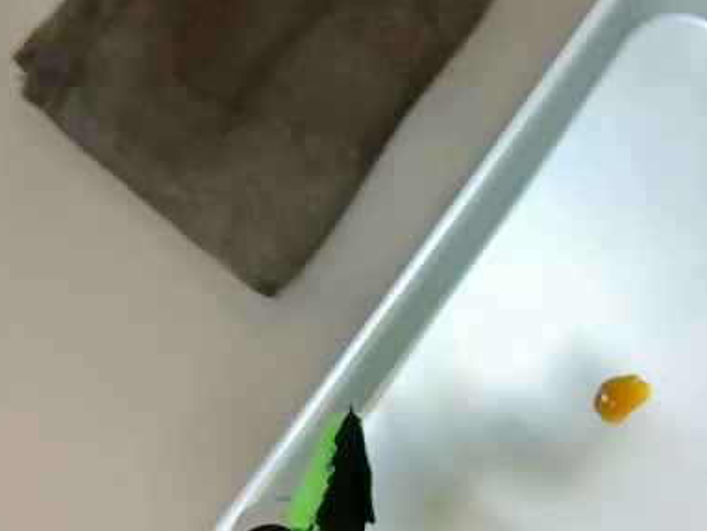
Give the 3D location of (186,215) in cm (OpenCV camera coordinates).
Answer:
(-6.4, -1.8, 25.1)

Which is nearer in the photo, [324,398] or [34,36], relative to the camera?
[324,398]

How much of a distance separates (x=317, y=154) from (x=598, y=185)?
10.6cm

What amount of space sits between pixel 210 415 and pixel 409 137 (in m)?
0.130

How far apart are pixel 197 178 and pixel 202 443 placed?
0.100 m

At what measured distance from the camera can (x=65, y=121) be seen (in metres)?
0.261

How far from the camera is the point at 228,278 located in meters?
0.254

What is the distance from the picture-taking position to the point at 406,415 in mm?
241

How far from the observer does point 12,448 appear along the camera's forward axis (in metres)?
0.258

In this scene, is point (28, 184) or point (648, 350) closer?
point (648, 350)

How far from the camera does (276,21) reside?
252 mm

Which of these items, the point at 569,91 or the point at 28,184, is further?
the point at 28,184

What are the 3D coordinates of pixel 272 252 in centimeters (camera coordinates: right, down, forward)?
(-2.9, -0.5, 24.3)

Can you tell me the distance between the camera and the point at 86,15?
0.865ft

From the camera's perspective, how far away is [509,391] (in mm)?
238

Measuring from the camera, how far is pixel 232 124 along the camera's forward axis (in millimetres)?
249

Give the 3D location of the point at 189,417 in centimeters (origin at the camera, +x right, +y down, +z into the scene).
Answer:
(-6.3, 5.8, 25.0)

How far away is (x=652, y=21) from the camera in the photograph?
9.68 inches

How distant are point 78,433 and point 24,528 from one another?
0.054 metres

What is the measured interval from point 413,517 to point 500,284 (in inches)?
3.63

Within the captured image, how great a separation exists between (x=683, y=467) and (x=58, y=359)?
9.83 inches
